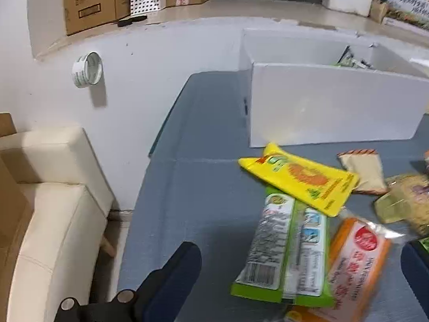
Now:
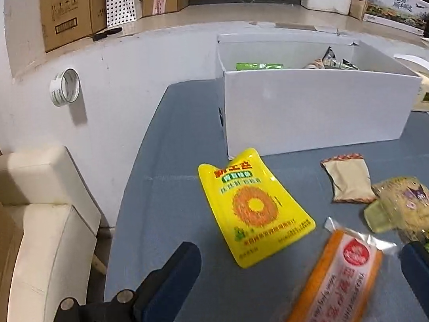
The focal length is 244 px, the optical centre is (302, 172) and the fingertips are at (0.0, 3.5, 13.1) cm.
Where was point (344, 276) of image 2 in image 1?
[354, 259]
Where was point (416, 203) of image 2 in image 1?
[424, 198]
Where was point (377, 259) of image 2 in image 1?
[385, 246]
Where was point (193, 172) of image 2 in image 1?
[215, 156]
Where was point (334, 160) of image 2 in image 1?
[349, 154]
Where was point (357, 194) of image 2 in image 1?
[370, 186]
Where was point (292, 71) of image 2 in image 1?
[315, 67]
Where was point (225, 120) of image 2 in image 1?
[250, 109]
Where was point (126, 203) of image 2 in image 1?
[147, 185]
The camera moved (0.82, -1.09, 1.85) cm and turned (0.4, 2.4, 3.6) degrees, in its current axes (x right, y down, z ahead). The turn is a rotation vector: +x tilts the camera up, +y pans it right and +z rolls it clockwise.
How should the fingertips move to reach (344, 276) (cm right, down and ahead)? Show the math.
Same point in image 1: (354, 259)
Lens distortion: too large to triangulate
Depth ≈ 19.7 cm
Right of the camera ≈ 3.7 cm
Down from the camera ≈ 9.1 cm
From the fingertips = (right, down, depth) - fingertips = (3.7, 9.1, 19.7) - (0.0, 3.5, 13.1) = (3.7, 5.6, 6.6) cm
Between the fingers? no
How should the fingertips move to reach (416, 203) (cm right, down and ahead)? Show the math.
Same point in image 1: (424, 198)
Lens distortion: noticeable, but triangulation still works here
Without the rotation = (424, 198) rotated by (-0.4, -2.4, -3.6) degrees = (413, 192)
Disparity in y = 192 - 203 = -11 px
Pixels from centre = 192 - 172 = 20 px
Depth = (focal length · move down - pixels from centre · move ahead) / disparity = (244 · (-1.09) - 20 · 1.85) / (-11) = (-265.96 - 37) / (-11) = -302.96 / (-11) = 27.5 cm
Right of the camera ≈ 13.9 cm
Down from the camera ≈ 3.7 cm
From the fingertips = (right, down, depth) - fingertips = (13.9, 3.7, 27.5) - (0.0, 3.5, 13.1) = (13.9, 0.2, 14.4) cm
Between the fingers? no
